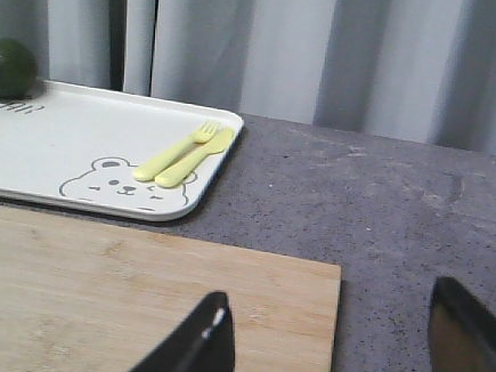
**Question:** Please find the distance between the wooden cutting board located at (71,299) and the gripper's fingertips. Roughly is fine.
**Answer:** Measured at the fingertips, my distance to the wooden cutting board located at (71,299) is 0.31 meters.

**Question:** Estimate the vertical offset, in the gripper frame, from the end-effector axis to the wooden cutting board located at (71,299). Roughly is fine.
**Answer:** For the arm to point straight at the wooden cutting board located at (71,299), its up/down shift in the gripper's frame is 0.14 meters down.

